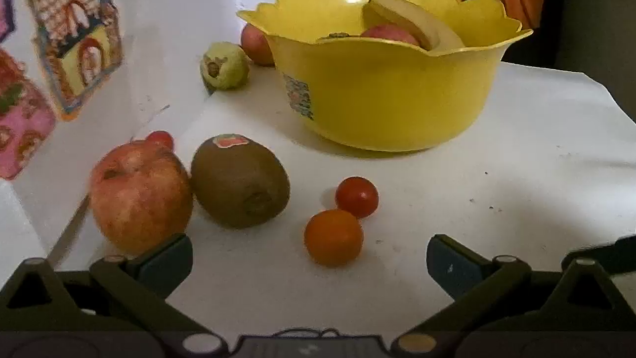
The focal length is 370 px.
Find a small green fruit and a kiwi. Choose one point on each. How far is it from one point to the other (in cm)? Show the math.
Small green fruit: at (225, 65), depth ≈ 37.3 cm
Kiwi: at (238, 181), depth ≈ 19.6 cm
Difference in the image plane ≈ 11.6 cm
Depth difference = 37.3 - 19.6 = 17.7 cm
Distance = √(difference in the image plane² + depth difference²) = √(11.6² + 17.7²) = 21.2 cm
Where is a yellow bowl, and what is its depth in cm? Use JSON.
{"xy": [362, 92], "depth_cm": 22.0}
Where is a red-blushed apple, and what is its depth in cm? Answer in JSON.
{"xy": [140, 190], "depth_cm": 17.6}
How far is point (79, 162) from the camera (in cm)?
18.7
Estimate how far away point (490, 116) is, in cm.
32.2
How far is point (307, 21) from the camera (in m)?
0.34
